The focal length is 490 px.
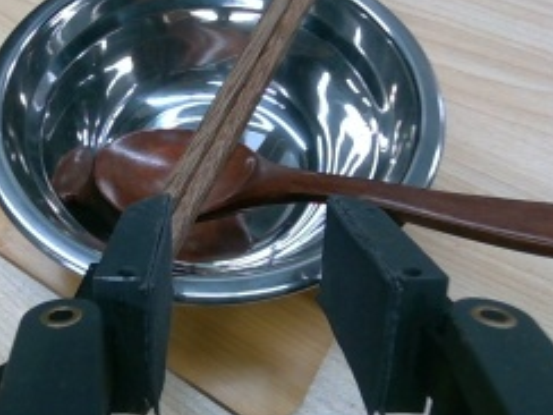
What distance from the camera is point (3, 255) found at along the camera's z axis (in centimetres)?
16.1

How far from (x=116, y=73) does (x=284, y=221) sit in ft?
0.270

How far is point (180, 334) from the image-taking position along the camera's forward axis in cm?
15.3

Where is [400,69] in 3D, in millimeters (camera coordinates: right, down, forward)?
(37, -43, 159)

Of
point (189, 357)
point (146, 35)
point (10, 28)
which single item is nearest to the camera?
point (189, 357)

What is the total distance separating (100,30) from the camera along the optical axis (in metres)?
0.168

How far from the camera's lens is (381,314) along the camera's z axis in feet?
0.253

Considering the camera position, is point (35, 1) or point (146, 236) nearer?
point (146, 236)

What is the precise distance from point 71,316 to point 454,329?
0.175 feet

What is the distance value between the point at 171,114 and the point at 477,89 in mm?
132

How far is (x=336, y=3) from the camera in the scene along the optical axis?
0.172 metres

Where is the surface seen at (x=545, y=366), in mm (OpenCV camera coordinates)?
(32, 19, 64)

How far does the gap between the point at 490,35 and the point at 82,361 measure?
0.242m

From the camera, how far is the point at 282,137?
0.187 metres

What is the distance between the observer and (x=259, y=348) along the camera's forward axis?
0.154m

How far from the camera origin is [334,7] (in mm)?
172

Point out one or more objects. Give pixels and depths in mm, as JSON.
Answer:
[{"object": "dark wooden spoon", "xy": [141, 168], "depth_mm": 162}, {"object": "thin wooden mat", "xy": [243, 368], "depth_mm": 150}, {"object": "wooden stick", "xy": [261, 57], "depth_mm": 133}, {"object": "steel bowl", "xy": [69, 57], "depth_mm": 161}]

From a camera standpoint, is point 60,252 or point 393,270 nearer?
point 393,270
